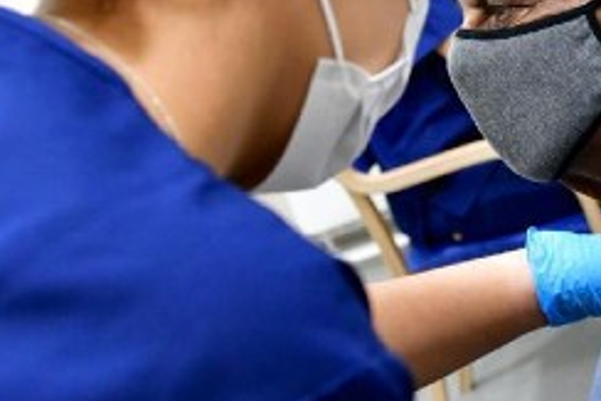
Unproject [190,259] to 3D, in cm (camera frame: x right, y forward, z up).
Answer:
(-5, 66, -3)

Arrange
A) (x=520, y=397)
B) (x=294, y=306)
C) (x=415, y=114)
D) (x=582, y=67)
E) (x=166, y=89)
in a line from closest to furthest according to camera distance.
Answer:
(x=294, y=306) → (x=166, y=89) → (x=582, y=67) → (x=415, y=114) → (x=520, y=397)

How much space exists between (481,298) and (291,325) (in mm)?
668

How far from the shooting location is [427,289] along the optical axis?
4.30 feet

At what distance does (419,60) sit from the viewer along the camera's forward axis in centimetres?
241

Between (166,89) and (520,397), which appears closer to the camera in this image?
(166,89)

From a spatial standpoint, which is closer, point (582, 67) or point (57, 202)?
point (57, 202)

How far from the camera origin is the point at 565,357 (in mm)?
3133

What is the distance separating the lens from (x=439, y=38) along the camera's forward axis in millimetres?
2320

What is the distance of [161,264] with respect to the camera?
2.15 feet

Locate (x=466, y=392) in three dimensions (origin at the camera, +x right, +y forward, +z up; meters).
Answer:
(0.42, 3.19, -0.48)

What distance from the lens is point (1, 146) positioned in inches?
27.1

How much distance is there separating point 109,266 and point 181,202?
0.05 m

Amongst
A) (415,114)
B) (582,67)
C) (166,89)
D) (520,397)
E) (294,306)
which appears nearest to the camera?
(294,306)

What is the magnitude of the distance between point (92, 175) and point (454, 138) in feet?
6.01

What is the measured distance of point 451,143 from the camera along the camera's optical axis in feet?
8.10

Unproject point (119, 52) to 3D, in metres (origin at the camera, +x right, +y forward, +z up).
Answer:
(-0.11, 0.79, 0.09)

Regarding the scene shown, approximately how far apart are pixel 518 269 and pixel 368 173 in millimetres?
1284

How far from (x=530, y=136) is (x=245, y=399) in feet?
2.28

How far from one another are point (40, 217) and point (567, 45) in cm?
72

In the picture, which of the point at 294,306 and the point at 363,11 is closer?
the point at 294,306

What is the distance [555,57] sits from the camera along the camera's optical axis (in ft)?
4.10

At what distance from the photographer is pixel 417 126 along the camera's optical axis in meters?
2.46
